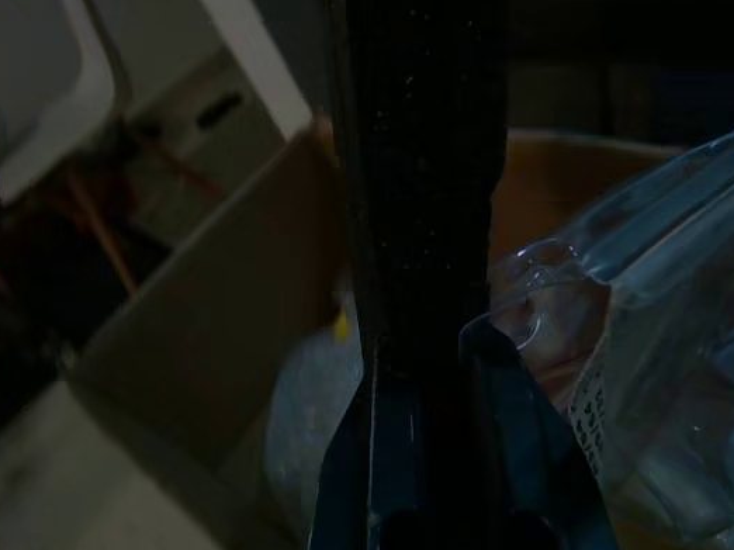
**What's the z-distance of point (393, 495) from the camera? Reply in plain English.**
Roughly 66 mm from the viewpoint.

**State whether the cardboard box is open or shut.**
The cardboard box is open at the top.

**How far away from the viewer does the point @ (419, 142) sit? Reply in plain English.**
I'd estimate 75 mm.

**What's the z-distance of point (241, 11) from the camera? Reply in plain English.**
The camera is 886 mm from point (241, 11).

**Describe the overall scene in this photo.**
The photo is a dim view down towards a brown box with plastic-wrapped items in it. A dark gripper holding or lined up with a long black object fills the middle of the view. A pale curved frame and a cluttered floor area are visible at the upper left.

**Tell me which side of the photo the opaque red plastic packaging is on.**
The large plastic packaging is on the right side, but it is clear and see-through rather than opaque red.

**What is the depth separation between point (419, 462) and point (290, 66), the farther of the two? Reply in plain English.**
Roughly 864 mm farther from the camera.

